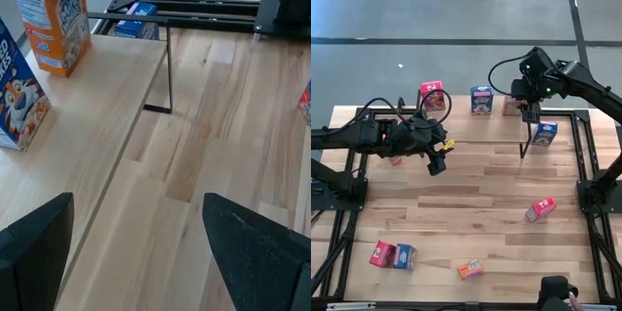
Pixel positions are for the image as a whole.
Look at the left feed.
**Which way is the shelf boxes at <2, 82> from the gripper, left or right?
[A] right [B] left**
B

**Along the approach vector, what's the offset from the TCP to the shelf boxes at <2, 82>?
[A] 1.314 m [B] 0.343 m [C] 0.671 m [D] 0.175 m**
D

**in my own camera frame should I move up or down so I'm pointing straight at the shelf boxes at <2, 82>
[A] down [B] up**
B

